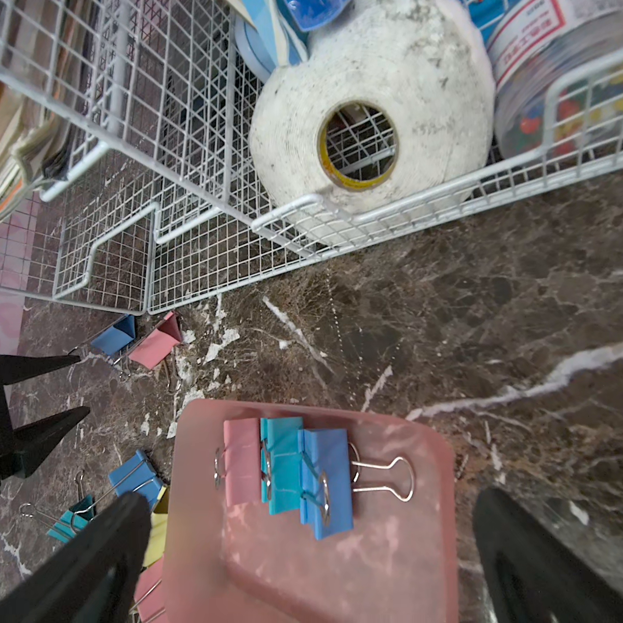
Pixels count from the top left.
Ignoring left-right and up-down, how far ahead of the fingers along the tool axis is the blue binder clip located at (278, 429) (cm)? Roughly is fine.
10 cm
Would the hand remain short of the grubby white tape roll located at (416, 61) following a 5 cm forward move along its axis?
Yes
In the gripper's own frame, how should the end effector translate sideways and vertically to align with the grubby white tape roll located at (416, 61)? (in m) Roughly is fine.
Right by 0.04 m, then up by 0.11 m
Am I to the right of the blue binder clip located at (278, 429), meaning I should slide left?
Yes
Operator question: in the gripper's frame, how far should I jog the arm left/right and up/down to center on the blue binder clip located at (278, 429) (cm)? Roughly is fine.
Left by 2 cm, then down by 7 cm
